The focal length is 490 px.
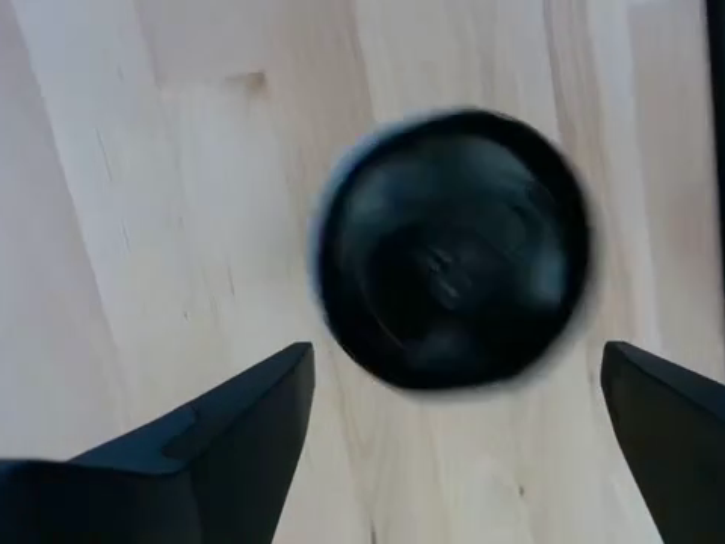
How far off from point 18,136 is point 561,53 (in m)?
0.255

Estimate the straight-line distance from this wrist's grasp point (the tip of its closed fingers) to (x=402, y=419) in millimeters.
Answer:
159

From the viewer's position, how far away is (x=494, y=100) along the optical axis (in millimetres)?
240

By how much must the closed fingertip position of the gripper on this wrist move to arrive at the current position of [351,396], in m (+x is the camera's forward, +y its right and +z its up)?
(0.144, -0.026, -0.044)

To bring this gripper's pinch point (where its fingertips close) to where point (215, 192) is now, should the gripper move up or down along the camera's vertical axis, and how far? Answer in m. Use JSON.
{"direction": "up", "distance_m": 0.057}

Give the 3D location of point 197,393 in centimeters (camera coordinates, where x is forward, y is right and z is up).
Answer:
(24.5, -8.0, -5.9)

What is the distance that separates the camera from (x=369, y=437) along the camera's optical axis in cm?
25.6

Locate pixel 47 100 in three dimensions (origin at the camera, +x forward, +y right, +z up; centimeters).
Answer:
(22.3, -13.5, 7.4)

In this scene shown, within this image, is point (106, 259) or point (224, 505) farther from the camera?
point (106, 259)

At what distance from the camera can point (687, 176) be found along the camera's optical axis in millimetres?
256

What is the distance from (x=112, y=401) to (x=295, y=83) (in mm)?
173

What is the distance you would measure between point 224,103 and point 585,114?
18.0 cm

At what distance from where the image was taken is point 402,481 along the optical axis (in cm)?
26.1

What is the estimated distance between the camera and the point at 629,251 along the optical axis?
25.7cm

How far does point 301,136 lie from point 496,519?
0.761 feet

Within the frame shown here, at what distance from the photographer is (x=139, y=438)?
0.067 m

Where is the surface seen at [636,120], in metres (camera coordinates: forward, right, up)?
(0.249, 0.147, 0.082)

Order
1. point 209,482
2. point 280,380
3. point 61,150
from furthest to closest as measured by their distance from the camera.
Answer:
point 61,150 → point 280,380 → point 209,482

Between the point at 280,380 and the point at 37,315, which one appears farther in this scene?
the point at 37,315

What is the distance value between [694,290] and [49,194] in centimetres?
33.5

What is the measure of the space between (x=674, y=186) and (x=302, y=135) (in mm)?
203

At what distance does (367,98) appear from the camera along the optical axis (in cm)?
23.5

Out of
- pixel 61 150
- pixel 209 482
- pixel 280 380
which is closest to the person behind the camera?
pixel 209 482

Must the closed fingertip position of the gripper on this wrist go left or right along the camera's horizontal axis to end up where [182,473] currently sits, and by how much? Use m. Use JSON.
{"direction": "left", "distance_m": 0.042}

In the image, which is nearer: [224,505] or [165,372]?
[224,505]

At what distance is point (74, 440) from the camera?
242 mm

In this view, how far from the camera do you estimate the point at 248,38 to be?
0.227 m
